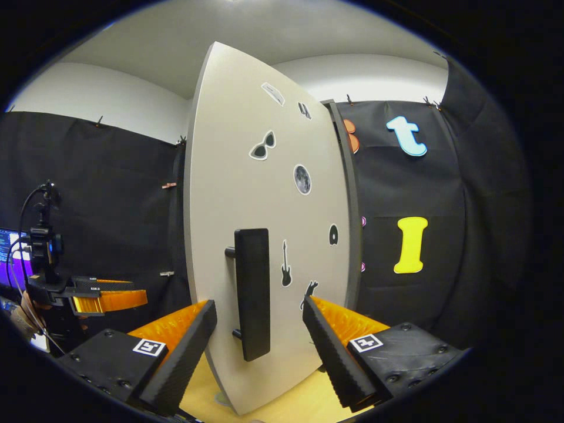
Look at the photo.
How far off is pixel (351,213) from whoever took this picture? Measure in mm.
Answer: 387 mm
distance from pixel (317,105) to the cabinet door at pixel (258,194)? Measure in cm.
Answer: 34.4 cm
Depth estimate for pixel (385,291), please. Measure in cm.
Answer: 74.8 cm
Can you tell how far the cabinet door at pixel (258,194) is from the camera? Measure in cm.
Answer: 18.6 cm
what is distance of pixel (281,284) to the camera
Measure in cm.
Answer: 19.8 cm
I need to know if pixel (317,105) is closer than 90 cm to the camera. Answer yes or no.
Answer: yes
